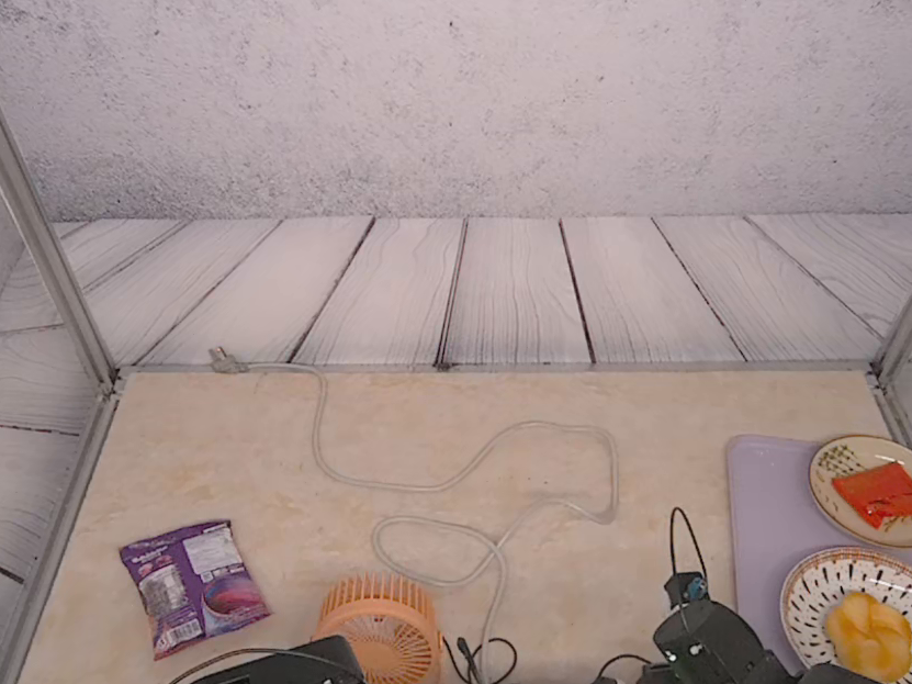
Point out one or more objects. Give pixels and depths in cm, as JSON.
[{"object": "purple snack bag", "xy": [196, 583], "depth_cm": 97.4}, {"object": "grey power strip cord", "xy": [415, 541], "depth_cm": 104.5}, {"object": "red food piece", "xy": [882, 493], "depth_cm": 105.9}, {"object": "plate with red food", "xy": [880, 492], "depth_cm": 105.9}]
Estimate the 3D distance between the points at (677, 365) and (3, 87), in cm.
95.8
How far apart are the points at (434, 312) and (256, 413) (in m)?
0.30
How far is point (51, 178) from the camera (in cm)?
103.0
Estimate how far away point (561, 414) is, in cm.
119.0
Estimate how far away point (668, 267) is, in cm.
113.1
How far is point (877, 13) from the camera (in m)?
0.89
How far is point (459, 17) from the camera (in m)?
0.89
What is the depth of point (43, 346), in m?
1.12
